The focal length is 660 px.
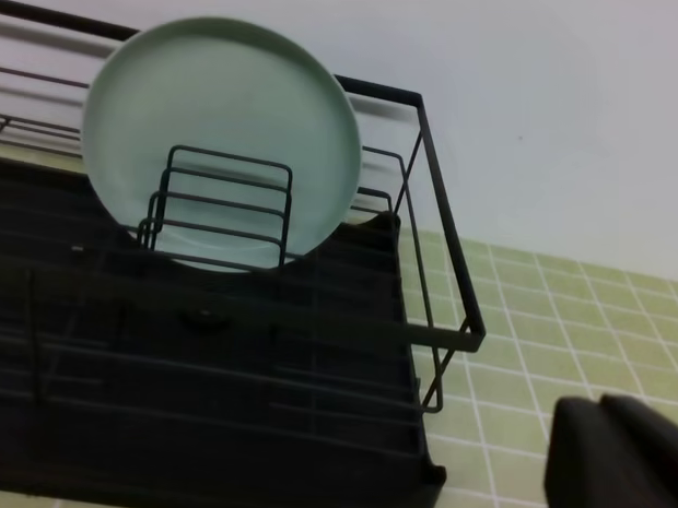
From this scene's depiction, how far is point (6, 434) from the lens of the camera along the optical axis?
376 mm

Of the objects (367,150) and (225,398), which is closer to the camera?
(225,398)

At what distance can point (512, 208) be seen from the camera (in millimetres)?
721

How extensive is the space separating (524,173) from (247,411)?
404mm

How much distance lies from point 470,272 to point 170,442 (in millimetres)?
384

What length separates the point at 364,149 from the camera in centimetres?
66.9

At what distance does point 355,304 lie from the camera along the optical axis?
56.6 cm

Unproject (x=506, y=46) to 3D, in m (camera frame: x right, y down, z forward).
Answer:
(0.150, -0.185, 0.606)

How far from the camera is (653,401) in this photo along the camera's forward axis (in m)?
0.58

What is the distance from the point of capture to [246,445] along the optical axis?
0.41 meters

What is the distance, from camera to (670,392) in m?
0.60

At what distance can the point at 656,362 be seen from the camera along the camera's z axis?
0.64m

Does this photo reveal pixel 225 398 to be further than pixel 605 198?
No

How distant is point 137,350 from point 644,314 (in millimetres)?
525

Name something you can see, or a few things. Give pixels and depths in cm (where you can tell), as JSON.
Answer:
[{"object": "mint plate", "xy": [224, 136], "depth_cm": 52.9}, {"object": "shelf", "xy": [208, 371]}]

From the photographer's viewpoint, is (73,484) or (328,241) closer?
(73,484)

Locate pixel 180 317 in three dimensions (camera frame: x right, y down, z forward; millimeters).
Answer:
(-118, 48, 496)

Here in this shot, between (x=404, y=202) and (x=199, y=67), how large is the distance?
28.8 cm
